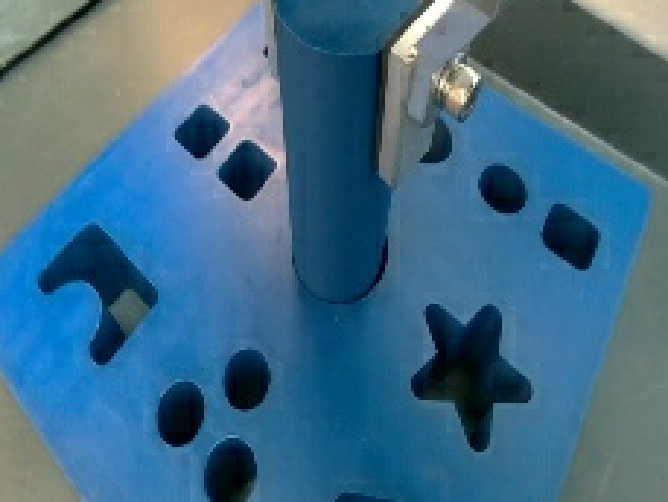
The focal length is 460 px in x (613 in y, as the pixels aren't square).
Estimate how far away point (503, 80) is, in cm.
30.9
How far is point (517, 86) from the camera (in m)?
0.306
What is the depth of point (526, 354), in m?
0.178
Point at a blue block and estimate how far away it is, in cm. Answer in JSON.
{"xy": [243, 418], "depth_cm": 16.9}
